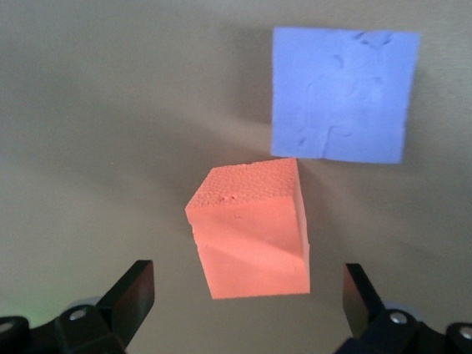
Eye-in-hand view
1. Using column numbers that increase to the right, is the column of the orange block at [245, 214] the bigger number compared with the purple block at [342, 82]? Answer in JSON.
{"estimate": "no"}
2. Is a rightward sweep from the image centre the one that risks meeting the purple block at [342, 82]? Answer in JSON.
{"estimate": "yes"}
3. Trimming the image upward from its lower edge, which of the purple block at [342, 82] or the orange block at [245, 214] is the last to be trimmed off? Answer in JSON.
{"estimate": "the purple block"}
